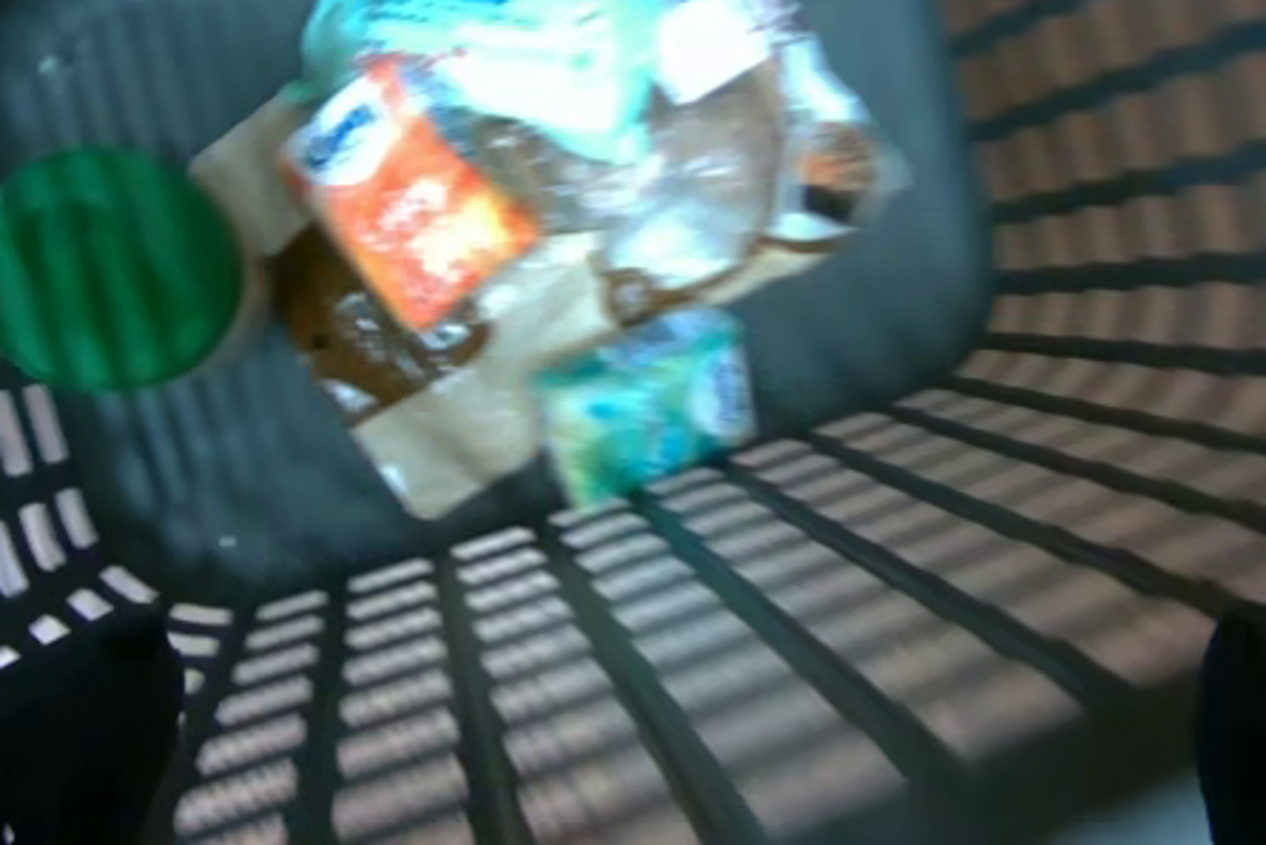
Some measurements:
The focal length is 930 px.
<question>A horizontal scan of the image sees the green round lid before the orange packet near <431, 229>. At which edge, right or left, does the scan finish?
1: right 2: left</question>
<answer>1</answer>
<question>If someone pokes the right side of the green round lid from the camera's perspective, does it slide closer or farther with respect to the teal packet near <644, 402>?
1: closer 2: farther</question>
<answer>2</answer>
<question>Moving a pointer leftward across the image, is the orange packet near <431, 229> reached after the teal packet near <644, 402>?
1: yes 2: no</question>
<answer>1</answer>
